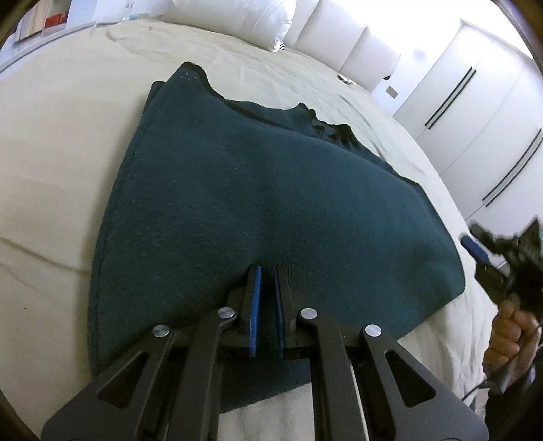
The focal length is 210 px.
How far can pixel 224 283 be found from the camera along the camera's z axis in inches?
4.04

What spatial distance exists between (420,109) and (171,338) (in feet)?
10.958

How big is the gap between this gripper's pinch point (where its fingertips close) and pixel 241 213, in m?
0.042

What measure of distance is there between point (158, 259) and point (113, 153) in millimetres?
91

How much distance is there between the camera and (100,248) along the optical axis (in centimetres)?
7.7

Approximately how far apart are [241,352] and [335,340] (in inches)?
1.32

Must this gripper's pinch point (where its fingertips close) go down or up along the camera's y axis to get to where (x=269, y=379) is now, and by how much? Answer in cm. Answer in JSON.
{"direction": "down", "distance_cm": 4.8}

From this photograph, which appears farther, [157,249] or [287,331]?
[157,249]

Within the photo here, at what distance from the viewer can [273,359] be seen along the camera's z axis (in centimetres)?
9.0

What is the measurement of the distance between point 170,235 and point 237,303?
0.051m

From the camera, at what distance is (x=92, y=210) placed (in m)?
0.089

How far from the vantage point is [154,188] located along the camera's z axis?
0.110 meters

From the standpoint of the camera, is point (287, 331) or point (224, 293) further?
point (224, 293)

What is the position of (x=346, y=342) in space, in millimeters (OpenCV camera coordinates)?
(29, 46, 64)

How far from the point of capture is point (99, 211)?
91 mm

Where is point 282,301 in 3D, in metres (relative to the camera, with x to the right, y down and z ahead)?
(0.006, 0.036, 0.085)

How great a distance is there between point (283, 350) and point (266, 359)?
3.6cm

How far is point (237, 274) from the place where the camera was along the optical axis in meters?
0.108

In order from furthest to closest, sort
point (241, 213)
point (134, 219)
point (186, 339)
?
point (241, 213)
point (134, 219)
point (186, 339)

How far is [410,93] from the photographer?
2.183 metres

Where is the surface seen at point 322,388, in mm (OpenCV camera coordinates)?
(15, 47, 43)

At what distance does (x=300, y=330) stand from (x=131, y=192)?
110 millimetres

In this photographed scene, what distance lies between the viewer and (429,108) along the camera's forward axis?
1.904 metres

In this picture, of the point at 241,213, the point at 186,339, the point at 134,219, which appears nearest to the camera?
the point at 186,339

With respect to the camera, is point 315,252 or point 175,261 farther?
point 315,252

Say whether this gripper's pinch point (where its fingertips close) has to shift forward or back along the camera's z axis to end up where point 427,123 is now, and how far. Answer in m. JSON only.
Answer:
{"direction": "forward", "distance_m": 1.841}

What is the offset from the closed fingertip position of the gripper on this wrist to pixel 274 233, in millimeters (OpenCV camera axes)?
(4, -26, 4)
